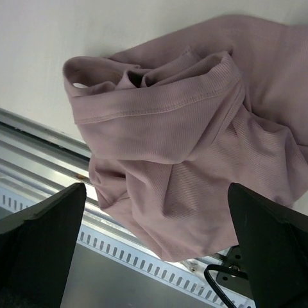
closest to cam between the aluminium mounting track at (x=3, y=137) and point (x=65, y=253)?
Pretty sure it's point (x=65, y=253).

Where along the depth axis is point (x=251, y=26), counting from the camera?
Maybe 8.9 inches.

How far away does point (x=134, y=159) sit from the point where this was shot?
Its depth is about 8.5 inches.

How far off is point (x=102, y=85) from whoever took this picture?
It's about 9.6 inches away.

